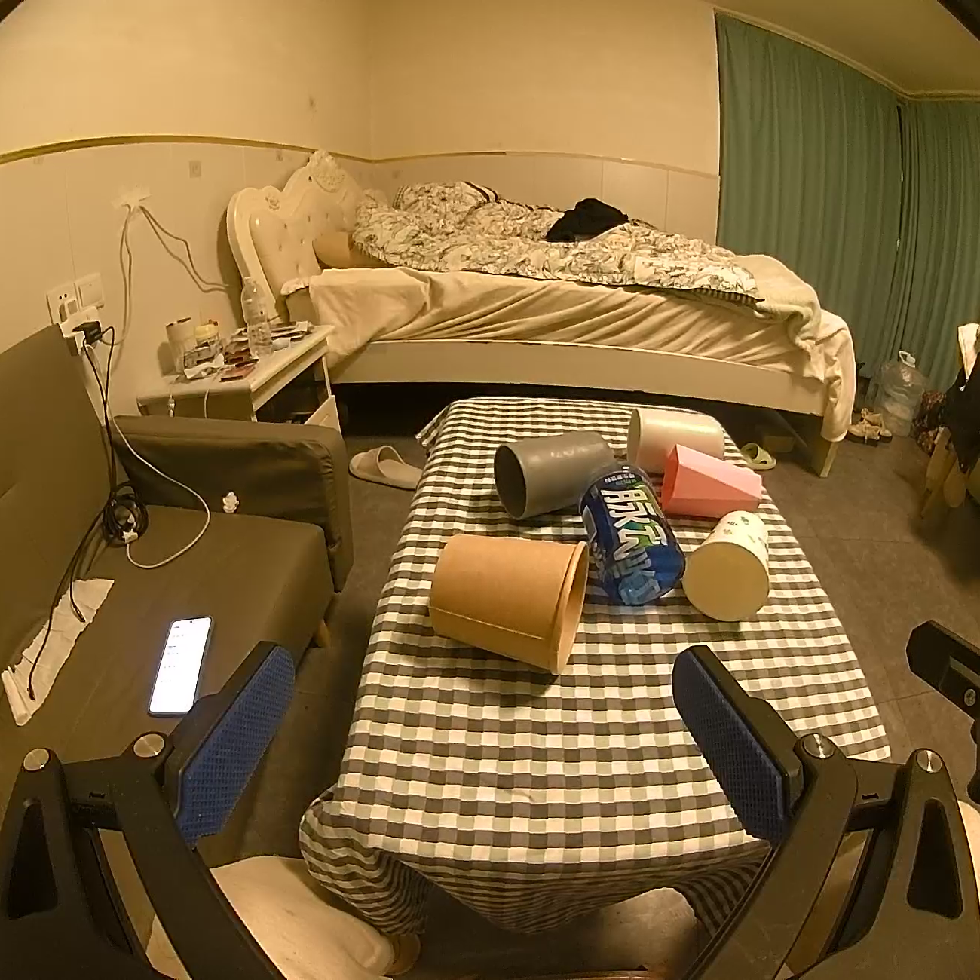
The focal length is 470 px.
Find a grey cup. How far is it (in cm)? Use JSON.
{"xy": [546, 474], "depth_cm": 40.4}
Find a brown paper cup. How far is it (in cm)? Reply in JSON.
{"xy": [509, 597], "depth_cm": 27.3}
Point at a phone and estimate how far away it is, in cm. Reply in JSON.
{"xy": [179, 672], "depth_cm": 50.1}
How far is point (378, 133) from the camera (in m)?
2.02
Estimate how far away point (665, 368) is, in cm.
130.7
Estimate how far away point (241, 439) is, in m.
0.74
